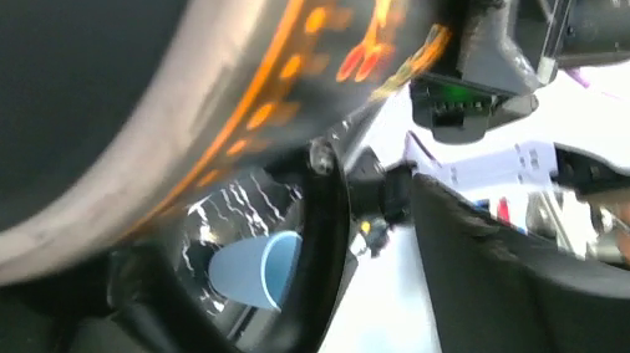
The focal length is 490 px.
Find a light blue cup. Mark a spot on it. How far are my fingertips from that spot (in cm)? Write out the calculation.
Where the fingertips would meet: pixel (301, 174), depth ≈ 14.9 cm
Light blue cup: pixel (252, 269), depth ≈ 48.1 cm
Ahead = object depth - fingertip depth = 48.1 - 14.9 = 33.2 cm
Right of the fingertips ≈ -5.4 cm
Down from the fingertips ≈ 13.7 cm
Straight-line distance = √(ahead² + right² + down²) = √(33.2² + (-5.4)² + 13.7²) = 36.3 cm
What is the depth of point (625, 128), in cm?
35.3
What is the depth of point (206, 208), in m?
0.560
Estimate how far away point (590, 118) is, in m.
0.347
